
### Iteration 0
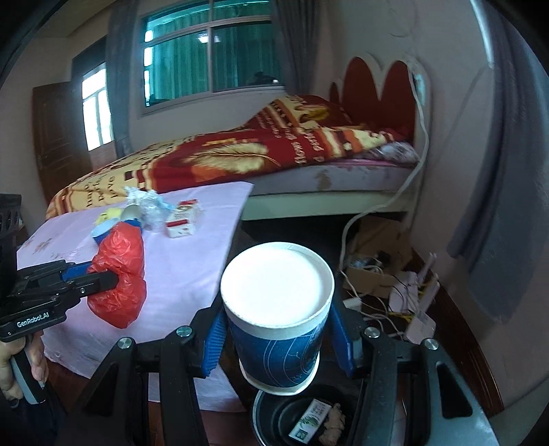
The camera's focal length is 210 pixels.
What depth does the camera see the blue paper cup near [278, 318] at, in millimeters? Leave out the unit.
80

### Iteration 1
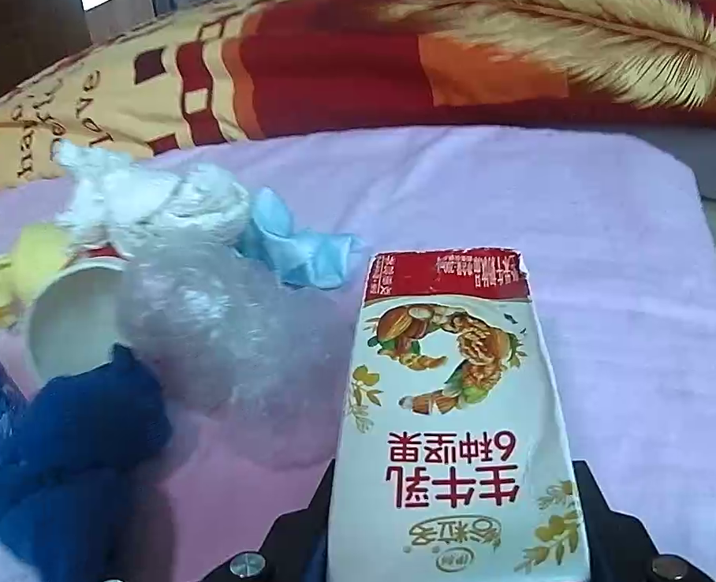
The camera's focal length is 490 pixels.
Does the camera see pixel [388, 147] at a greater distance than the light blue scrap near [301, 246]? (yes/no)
Yes.
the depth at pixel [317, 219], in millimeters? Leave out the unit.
279
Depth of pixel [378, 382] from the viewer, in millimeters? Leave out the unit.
117
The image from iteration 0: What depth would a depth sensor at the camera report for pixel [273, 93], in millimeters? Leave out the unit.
1737
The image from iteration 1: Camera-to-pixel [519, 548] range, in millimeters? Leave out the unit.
77
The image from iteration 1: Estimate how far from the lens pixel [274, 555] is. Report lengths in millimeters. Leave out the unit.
80
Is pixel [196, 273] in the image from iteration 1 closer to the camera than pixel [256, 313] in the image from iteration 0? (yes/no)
No.
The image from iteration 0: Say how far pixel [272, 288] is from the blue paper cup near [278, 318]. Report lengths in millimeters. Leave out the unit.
16
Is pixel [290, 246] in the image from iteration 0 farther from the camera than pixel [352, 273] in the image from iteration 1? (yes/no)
No.
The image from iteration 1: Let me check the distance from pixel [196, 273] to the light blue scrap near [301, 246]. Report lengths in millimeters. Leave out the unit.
68
